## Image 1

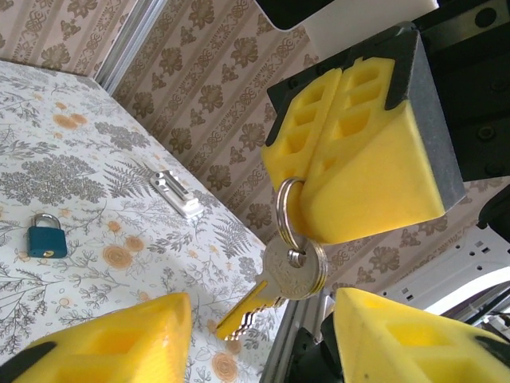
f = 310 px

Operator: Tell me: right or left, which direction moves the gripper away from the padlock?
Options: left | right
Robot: right
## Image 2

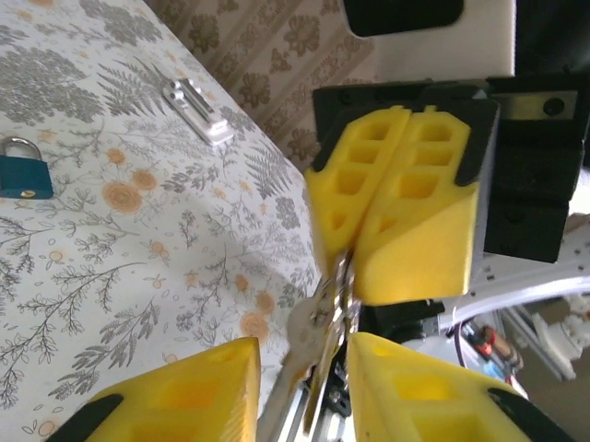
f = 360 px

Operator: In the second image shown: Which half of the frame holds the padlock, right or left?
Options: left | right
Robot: left
